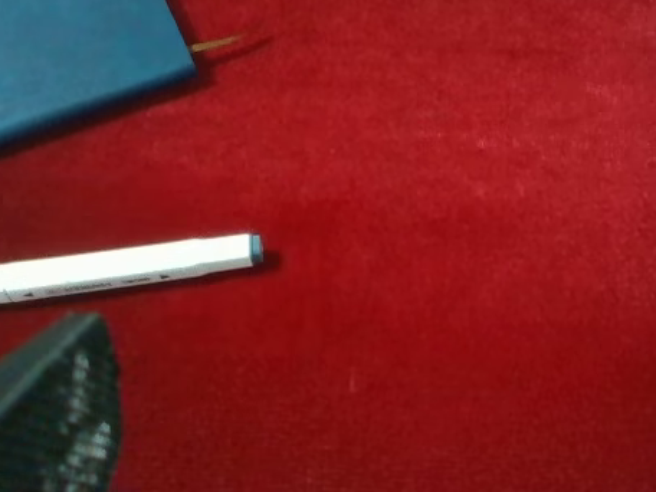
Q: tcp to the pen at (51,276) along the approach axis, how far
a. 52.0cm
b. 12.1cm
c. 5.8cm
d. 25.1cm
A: d
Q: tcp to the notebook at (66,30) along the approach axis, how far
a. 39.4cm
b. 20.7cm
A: a
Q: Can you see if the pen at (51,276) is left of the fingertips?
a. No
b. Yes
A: b
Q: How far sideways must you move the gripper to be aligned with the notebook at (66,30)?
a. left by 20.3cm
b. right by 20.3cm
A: a
